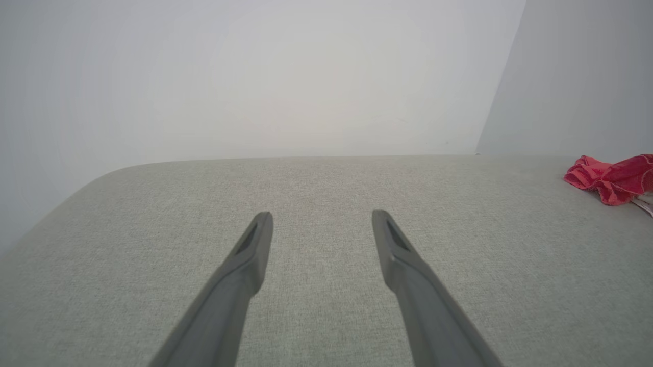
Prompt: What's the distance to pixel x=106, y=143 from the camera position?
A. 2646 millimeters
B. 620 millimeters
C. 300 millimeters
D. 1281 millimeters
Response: B.

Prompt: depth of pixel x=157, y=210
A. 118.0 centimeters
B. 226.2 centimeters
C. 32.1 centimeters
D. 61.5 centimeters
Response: C.

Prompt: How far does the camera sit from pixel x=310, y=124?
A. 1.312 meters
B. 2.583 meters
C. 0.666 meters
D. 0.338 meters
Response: C.

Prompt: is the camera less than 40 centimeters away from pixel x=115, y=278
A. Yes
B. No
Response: A.

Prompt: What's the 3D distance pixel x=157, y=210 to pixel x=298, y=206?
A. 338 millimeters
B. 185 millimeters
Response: B.

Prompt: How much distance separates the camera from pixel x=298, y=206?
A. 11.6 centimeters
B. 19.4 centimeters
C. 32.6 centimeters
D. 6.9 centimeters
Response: C.

